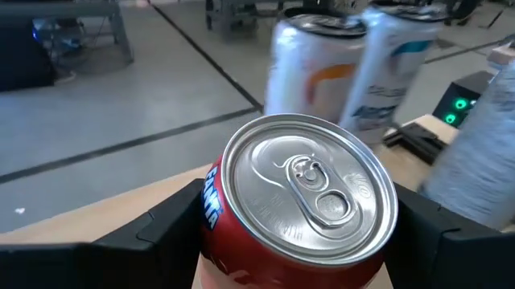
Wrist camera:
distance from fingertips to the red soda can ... 3 cm
